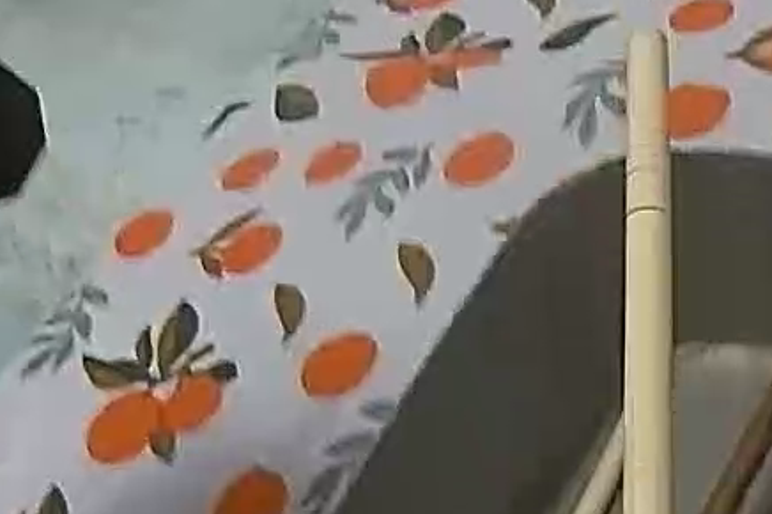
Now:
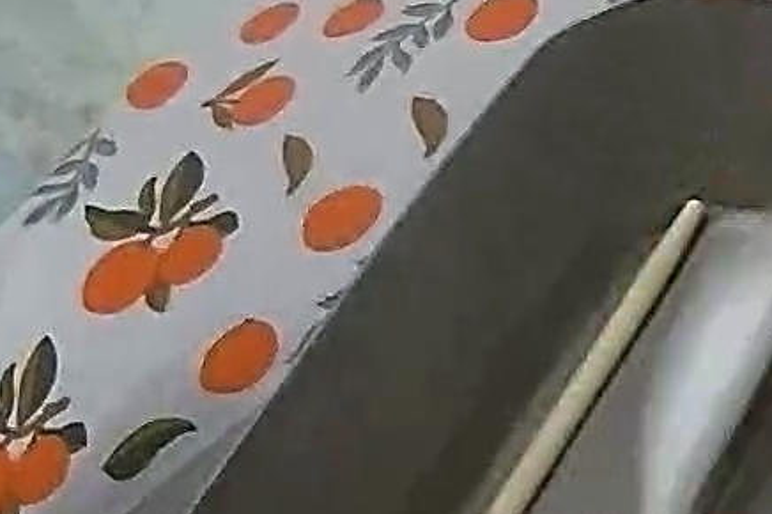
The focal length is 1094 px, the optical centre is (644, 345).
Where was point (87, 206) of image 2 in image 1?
[84, 356]
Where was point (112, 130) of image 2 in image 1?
[102, 279]
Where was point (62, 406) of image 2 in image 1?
out of view
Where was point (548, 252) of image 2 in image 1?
[546, 399]
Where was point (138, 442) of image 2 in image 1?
out of view
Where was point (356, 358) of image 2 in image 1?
out of view
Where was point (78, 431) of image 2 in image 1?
out of view
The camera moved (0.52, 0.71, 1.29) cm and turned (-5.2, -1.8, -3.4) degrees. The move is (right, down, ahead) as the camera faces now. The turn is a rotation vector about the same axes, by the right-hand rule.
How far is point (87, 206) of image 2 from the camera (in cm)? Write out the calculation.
Same point in image 1: (84, 356)
Lens distortion: too large to triangulate
Depth by eye ≈ 29.4 cm
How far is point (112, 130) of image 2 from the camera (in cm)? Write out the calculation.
Same point in image 1: (102, 279)
Lens distortion: too large to triangulate
Depth by eye ≈ 31.3 cm
